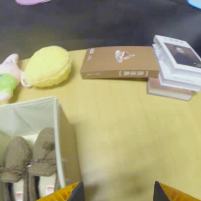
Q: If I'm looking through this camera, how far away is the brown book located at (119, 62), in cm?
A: Depth: 50.9 centimeters.
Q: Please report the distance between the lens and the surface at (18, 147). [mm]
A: Roughly 295 millimeters from the viewpoint.
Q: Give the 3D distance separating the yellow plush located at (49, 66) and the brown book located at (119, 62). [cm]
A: Estimated: 23.5 centimeters.
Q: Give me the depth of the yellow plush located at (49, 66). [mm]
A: 434 millimeters, roughly.
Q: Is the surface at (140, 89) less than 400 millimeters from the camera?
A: no
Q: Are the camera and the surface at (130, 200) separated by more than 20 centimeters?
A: yes
